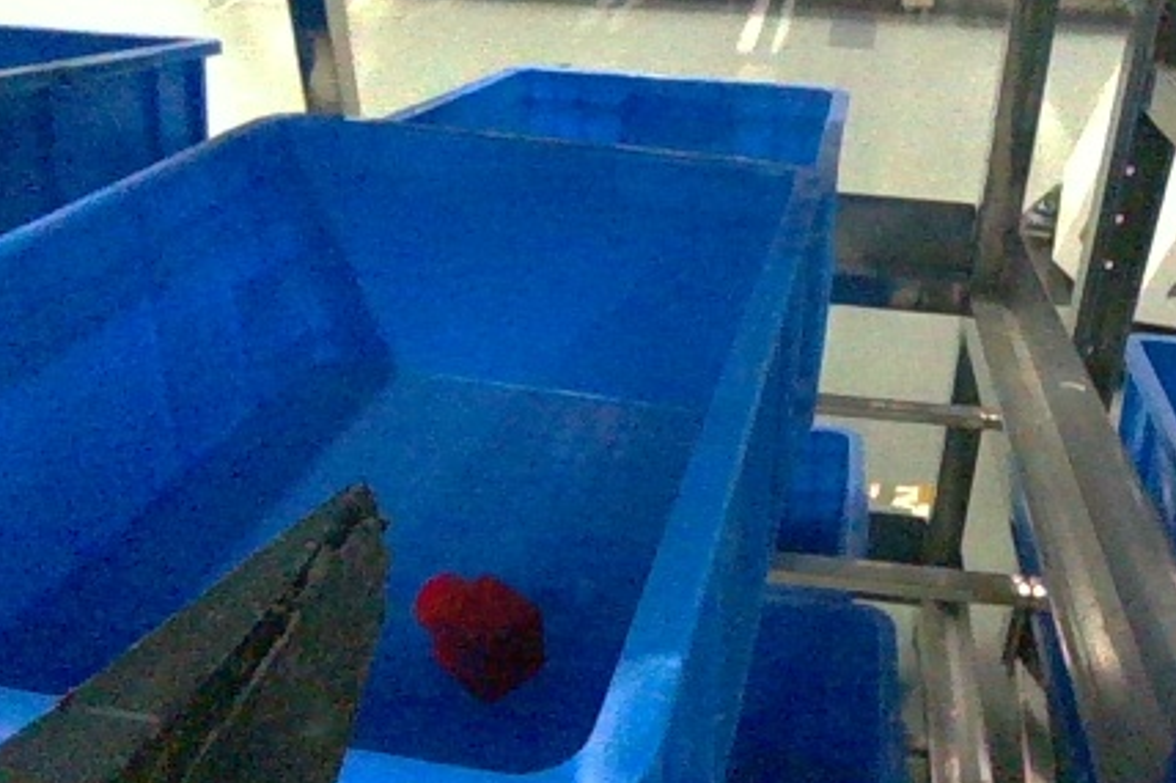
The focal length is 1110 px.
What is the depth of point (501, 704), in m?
0.45
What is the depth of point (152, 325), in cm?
54.3
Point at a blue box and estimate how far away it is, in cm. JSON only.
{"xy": [75, 504], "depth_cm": 50.2}
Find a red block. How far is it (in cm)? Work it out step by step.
Location: (484, 627)
Endpoints: (434, 580), (531, 678)
Size in the image = sqrt((531 - 434)^2 + (678 - 580)^2) = 138 px
Physical size ≈ 5.9 cm
Depth = focal length * physical size / size in the image = 1110 * 5.9 / 138 = 47.5 cm
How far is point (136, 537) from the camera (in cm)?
53.4
